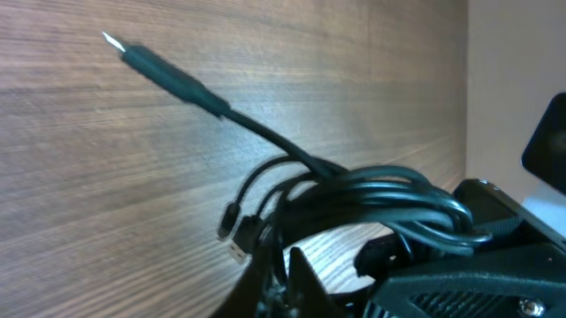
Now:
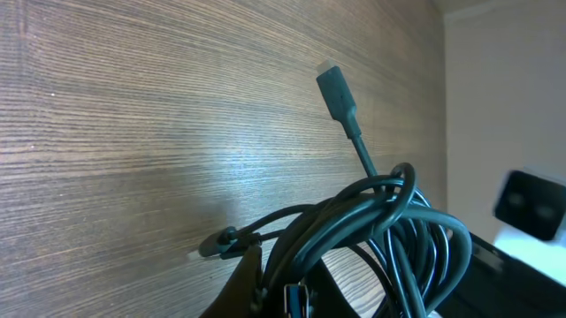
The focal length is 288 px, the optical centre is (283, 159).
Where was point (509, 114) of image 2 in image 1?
[552, 26]
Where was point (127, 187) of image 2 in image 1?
out of view
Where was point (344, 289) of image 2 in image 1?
[333, 239]
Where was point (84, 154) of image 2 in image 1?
out of view
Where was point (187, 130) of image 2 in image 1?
[59, 30]
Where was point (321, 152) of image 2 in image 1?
[292, 73]
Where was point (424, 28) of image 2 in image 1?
out of view
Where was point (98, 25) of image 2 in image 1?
out of view
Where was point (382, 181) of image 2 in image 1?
on the gripper
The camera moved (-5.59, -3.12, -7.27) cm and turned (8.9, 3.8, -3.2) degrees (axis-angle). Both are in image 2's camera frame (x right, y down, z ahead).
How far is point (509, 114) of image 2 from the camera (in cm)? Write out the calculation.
Same point in image 1: (552, 26)
Lens distortion: small
Corrected for the turn = (552, 26) rotated by (-8.9, -3.8, 3.2) degrees = (511, 95)
Parallax in y = 95 - 114 = -19 px
Pixels from centre = 95 - 159 = -64 px
Depth = (focal length × move down - pixels from centre × move ahead) / parallax = (288 × (-3.12) - (-64) × (-7.27)) / (-19) = (-898.56 - 465.28) / (-19) = -1363.84 / (-19) = 71.8 cm
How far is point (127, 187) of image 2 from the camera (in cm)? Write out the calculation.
Same point in image 1: out of view, so can't triangulate
Estimated depth ≈ 20.1 cm
